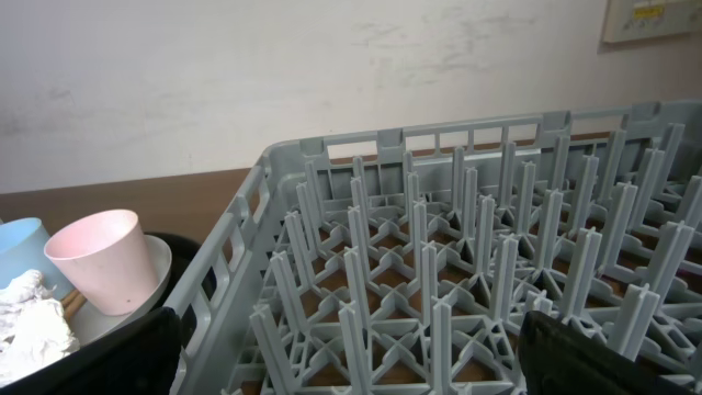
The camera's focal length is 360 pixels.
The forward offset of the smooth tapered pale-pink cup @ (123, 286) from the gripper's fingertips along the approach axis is 19 cm.
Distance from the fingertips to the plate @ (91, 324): 36 cm.
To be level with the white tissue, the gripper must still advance 12 cm.
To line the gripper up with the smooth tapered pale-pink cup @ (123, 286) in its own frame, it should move 21 cm left and 14 cm down.
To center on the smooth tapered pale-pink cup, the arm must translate left.
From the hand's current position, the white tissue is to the left.
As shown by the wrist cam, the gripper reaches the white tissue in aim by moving down.
